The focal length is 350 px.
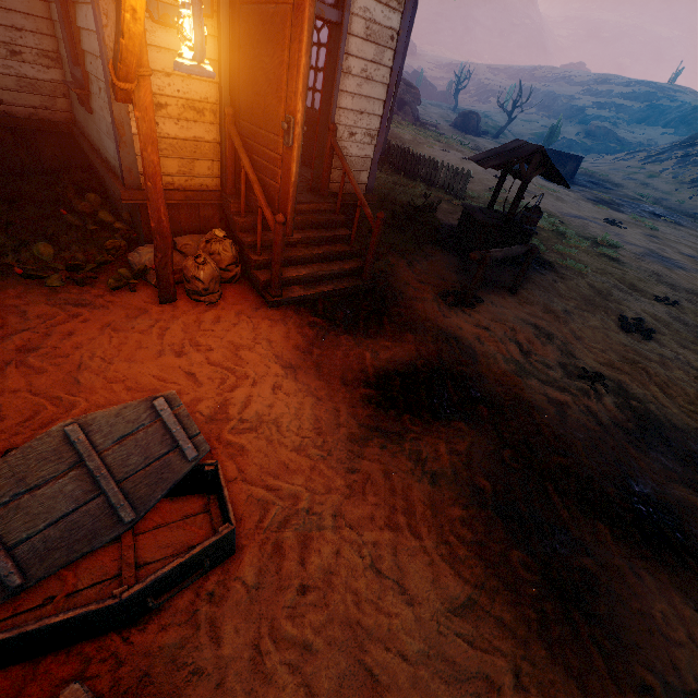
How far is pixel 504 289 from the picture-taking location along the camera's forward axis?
674 cm

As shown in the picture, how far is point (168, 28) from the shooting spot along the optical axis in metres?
3.74

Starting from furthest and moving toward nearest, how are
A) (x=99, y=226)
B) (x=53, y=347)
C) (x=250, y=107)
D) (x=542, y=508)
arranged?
1. (x=99, y=226)
2. (x=250, y=107)
3. (x=53, y=347)
4. (x=542, y=508)

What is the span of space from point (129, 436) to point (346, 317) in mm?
3138

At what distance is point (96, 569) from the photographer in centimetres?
200

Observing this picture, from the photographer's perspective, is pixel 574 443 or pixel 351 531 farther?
pixel 574 443

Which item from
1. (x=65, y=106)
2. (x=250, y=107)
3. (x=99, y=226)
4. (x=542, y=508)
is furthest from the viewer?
(x=65, y=106)

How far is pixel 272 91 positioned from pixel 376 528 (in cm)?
431

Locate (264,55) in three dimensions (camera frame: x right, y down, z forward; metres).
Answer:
(-0.88, -3.07, 3.64)

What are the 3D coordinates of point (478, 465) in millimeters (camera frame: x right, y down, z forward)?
(1180, 1060, 3186)

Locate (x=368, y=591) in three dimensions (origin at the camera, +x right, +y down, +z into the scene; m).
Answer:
(0.12, 1.52, 2.19)

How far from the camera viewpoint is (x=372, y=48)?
515 centimetres

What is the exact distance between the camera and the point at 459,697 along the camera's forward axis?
1.89 meters

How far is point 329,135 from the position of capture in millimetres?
5328

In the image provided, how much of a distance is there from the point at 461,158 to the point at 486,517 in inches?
865

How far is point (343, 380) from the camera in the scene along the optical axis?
375 centimetres

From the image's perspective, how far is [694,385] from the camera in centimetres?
514

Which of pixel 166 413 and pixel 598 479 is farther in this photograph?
pixel 598 479

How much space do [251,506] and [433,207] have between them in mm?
10064

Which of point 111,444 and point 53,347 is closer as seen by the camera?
point 111,444

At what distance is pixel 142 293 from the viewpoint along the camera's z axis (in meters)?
4.29

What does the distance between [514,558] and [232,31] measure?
5.94 metres

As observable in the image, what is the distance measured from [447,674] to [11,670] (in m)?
2.18
